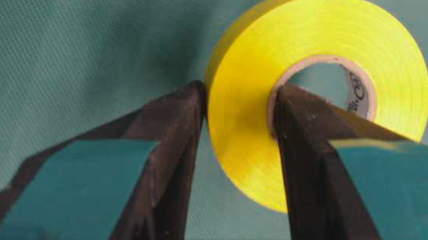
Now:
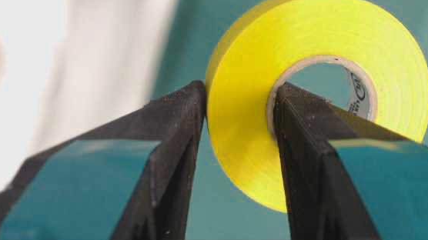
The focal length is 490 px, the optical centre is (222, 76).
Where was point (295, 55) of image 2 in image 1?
moved
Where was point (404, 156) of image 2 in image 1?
on the gripper
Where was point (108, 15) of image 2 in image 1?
out of view
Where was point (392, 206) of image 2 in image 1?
on the gripper
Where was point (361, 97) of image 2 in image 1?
moved
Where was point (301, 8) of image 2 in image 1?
moved
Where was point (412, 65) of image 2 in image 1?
moved
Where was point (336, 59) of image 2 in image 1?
moved
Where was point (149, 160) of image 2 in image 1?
on the gripper
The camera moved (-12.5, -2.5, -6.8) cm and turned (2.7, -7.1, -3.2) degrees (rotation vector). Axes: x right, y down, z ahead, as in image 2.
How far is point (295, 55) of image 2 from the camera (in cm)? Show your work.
Match in image 1: it moved, so can't triangulate
Depth by eye ≈ 14.0 cm
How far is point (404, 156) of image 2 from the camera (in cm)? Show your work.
Match in image 1: it moves with the camera, so can't triangulate
Depth by eye ≈ 8.2 cm
